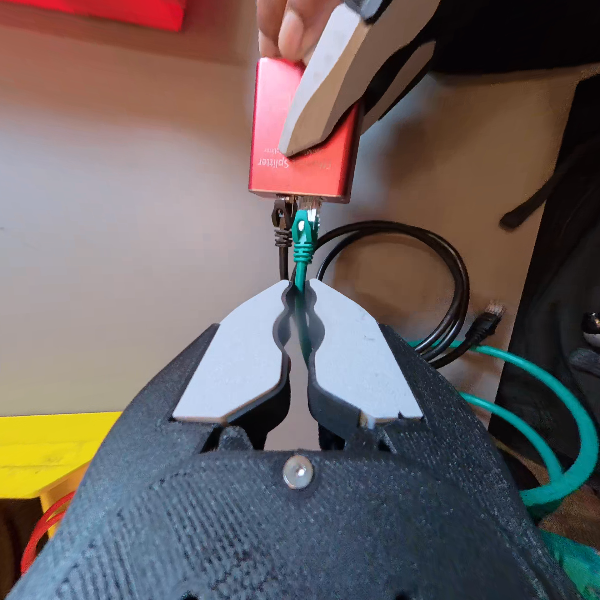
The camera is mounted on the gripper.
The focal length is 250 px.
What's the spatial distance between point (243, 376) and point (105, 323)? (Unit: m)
0.228 m
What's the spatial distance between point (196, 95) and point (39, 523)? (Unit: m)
0.398 m
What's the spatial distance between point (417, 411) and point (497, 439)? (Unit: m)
0.245 m
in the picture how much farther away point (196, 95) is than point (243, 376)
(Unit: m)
0.124 m
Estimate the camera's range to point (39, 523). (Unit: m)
0.229 m
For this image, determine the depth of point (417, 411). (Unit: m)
0.066 m
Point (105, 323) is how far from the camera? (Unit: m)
0.233 m
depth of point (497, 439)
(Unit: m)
0.231 m
